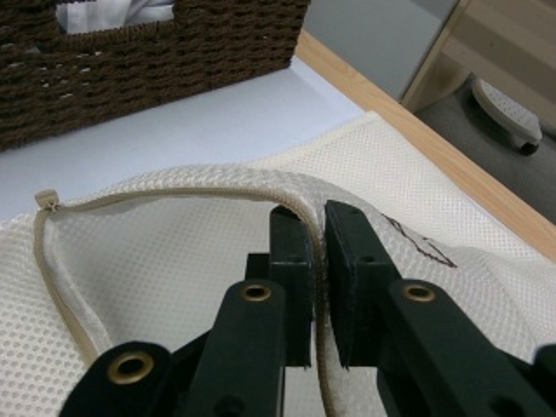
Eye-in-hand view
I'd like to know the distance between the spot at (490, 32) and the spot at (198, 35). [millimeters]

1207 mm.

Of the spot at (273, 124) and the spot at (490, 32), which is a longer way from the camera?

The spot at (490, 32).

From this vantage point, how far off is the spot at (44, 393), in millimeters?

172 mm.

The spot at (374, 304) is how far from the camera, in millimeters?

76 mm.

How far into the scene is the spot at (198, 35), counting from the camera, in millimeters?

292 mm.

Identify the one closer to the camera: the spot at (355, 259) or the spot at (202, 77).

The spot at (355, 259).

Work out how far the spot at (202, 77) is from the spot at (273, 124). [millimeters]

73 mm.

